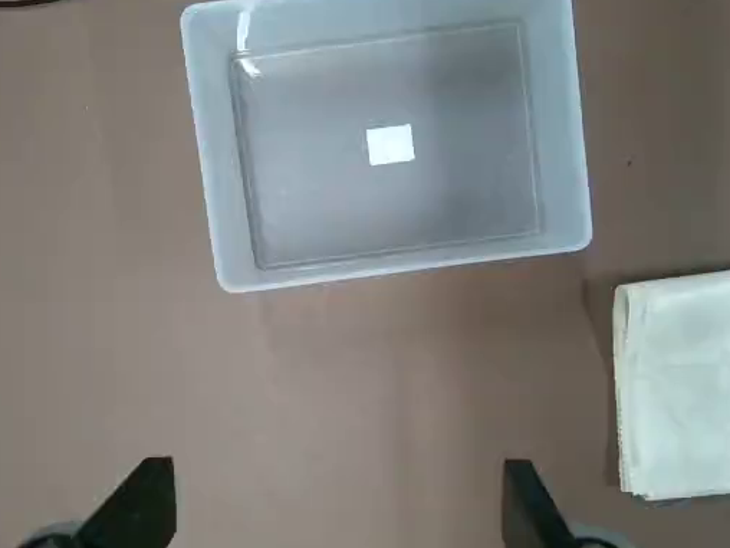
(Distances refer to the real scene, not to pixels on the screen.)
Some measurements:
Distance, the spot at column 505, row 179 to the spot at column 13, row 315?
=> roughly 0.53 m
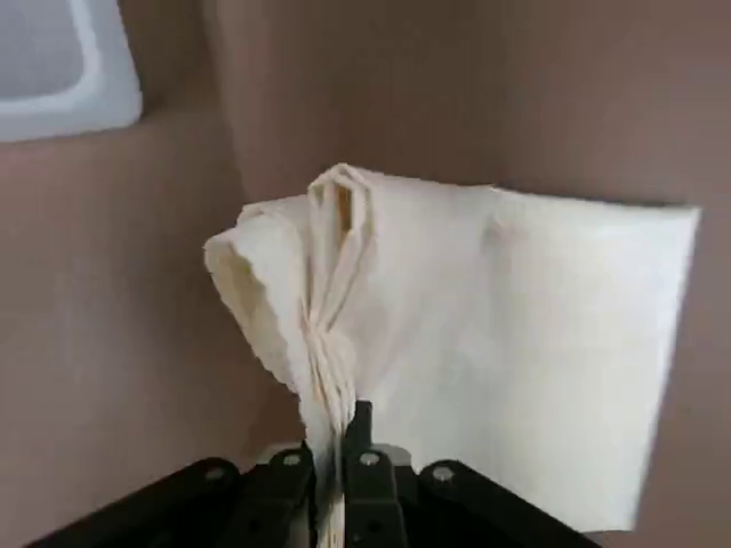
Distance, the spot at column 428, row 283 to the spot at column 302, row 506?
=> roughly 0.10 m
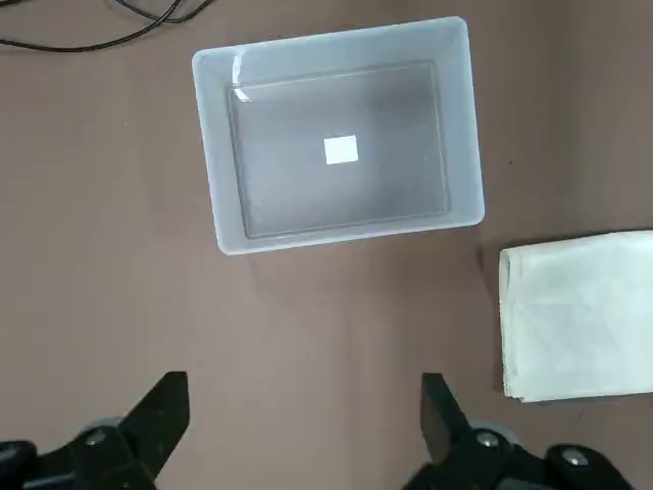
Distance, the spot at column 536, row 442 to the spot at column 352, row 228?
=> roughly 0.43 m
